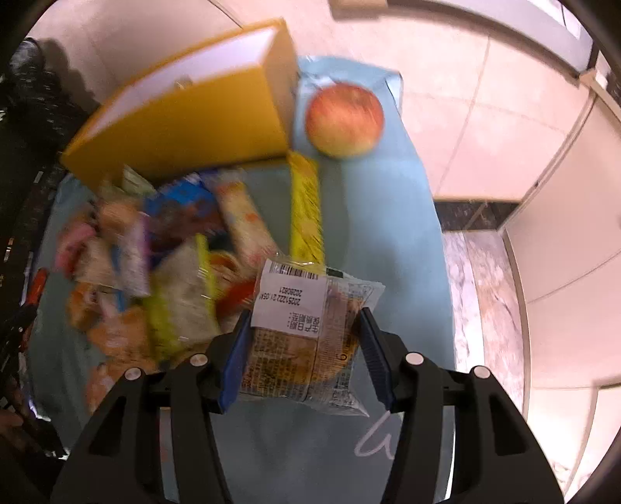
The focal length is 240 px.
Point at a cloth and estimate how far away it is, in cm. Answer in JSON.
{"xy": [388, 218], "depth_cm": 19.5}
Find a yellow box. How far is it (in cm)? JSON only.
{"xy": [186, 120], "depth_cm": 17.0}
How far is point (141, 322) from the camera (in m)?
0.150
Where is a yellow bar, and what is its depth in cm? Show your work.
Pixel: (307, 208)
Endpoints: (290, 209), (320, 208)
Apparent span = sqrt((320 - 290)^2 + (209 - 208)^2) = 30 px
True span: about 2.5 cm
Depth = focal length * true span / apparent span = 240 * 2.5 / 30 = 20.0 cm
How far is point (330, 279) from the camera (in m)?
0.118
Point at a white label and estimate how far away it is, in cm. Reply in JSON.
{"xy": [285, 302], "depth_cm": 11.0}
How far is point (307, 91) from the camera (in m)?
0.297
